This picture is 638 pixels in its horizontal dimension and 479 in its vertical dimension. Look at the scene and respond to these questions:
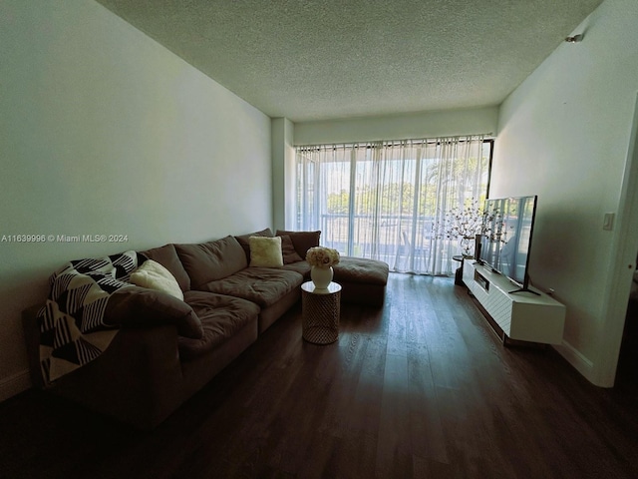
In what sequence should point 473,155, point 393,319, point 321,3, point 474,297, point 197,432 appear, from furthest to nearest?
1. point 473,155
2. point 474,297
3. point 393,319
4. point 321,3
5. point 197,432

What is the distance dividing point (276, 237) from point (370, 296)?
5.15 ft

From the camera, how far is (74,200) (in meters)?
1.81

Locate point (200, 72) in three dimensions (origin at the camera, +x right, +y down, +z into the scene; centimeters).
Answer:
(-131, -185, 289)

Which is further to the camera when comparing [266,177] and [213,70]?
[266,177]

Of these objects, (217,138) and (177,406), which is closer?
(177,406)

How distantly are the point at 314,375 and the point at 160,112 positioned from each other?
2658 millimetres

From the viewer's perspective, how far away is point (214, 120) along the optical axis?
124 inches

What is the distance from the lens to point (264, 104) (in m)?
3.87

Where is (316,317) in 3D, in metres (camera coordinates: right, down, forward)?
(-0.02, 0.71, 2.36)

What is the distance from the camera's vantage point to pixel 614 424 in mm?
1453

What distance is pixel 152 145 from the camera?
2.36 metres

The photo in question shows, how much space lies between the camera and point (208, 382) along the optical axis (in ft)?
5.81

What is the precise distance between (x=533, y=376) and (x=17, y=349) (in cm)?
342

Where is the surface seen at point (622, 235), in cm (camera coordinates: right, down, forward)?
(191, -3, 164)

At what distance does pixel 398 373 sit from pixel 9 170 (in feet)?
9.00

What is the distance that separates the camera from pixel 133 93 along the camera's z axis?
2.16 metres

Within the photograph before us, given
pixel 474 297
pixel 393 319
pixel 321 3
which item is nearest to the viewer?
pixel 321 3

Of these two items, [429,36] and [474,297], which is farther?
[474,297]

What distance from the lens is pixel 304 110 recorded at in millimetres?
4082

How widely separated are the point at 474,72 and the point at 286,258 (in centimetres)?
310

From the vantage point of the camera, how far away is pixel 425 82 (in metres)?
3.06

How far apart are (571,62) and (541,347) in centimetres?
240
